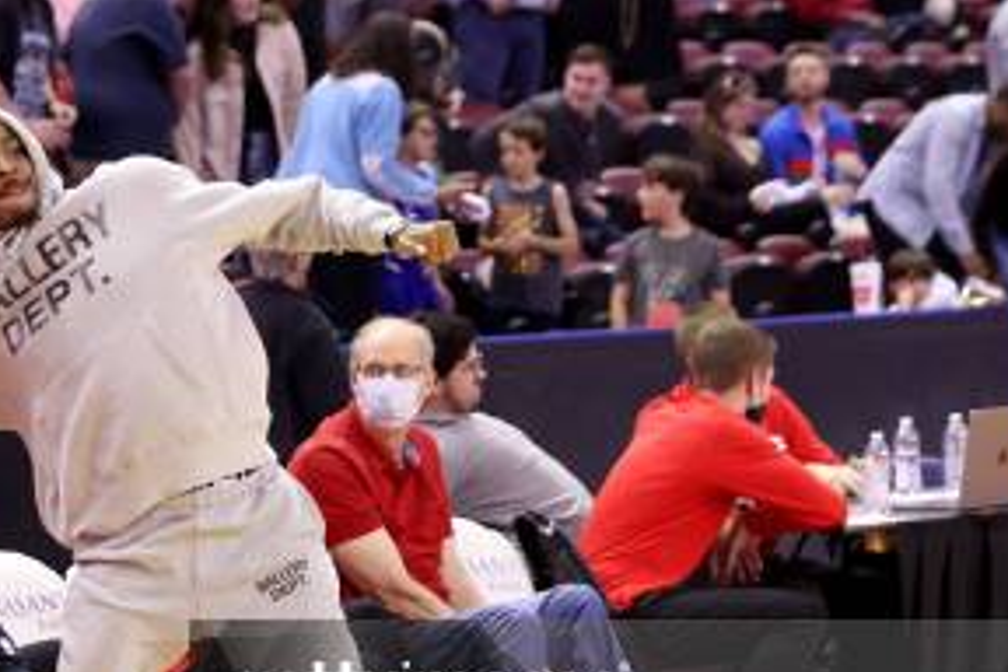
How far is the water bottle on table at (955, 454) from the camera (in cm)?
1087.1
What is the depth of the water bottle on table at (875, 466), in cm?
1057.8
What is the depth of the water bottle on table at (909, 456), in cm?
1084.4
